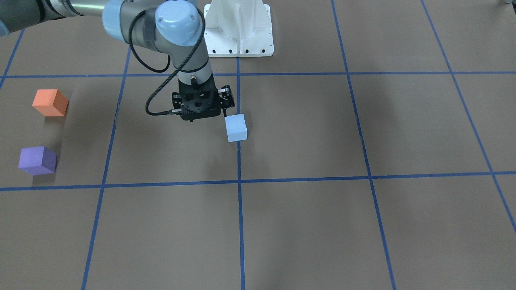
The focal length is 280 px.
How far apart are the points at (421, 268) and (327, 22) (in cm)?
92.4
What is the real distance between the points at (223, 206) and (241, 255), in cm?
14.4
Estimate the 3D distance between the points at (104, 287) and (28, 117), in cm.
59.2
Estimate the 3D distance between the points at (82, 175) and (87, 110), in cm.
23.0
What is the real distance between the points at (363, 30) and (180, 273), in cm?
108.5
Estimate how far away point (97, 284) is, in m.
0.705
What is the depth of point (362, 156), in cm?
88.8
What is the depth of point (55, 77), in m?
0.962
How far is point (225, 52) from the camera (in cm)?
102.0
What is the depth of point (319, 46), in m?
1.066
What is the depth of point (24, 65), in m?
0.967
